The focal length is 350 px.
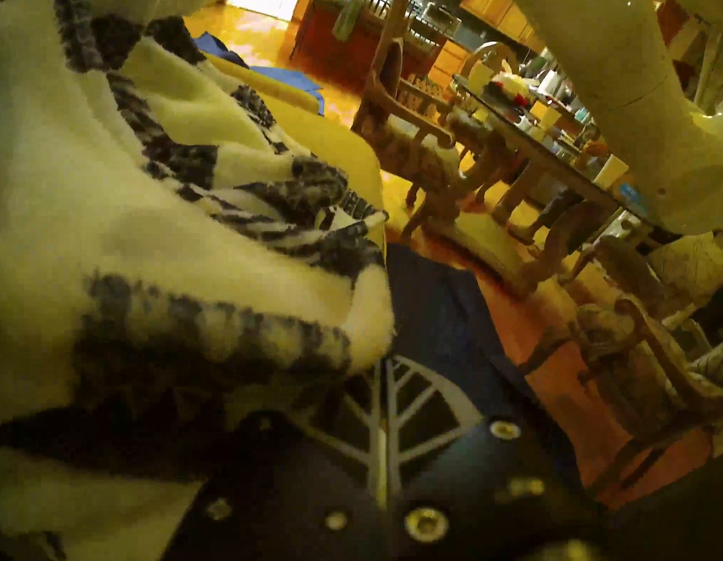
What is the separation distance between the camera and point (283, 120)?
547mm

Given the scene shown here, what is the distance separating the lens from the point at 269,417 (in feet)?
0.270

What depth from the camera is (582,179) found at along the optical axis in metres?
1.157

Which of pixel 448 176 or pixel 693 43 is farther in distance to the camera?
pixel 693 43

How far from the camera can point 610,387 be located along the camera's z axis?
1002 millimetres

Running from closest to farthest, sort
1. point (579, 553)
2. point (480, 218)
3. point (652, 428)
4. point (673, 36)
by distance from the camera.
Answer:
point (579, 553) → point (652, 428) → point (480, 218) → point (673, 36)

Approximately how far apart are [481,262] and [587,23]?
1.851 meters

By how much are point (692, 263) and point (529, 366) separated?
1.342 meters

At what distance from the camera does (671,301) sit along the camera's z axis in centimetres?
170.1

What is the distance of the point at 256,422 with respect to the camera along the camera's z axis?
0.265ft

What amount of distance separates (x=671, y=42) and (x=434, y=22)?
7.906 feet

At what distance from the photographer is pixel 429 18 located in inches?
125.53

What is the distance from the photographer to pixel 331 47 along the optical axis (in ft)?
10.699

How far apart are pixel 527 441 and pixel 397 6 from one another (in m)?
1.568

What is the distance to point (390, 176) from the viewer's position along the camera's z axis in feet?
7.135

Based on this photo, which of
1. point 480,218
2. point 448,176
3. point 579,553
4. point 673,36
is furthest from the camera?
point 673,36

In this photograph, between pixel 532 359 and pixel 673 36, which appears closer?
pixel 532 359

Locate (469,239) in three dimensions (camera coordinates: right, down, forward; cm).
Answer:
(60.3, -22.2, 187.2)

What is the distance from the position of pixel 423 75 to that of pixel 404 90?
7.388ft

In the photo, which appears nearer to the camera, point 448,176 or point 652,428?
point 652,428

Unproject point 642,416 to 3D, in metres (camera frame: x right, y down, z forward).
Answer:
(0.867, 0.433, 0.921)

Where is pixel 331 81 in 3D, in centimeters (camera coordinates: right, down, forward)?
(-30.5, -191.9, 316.8)
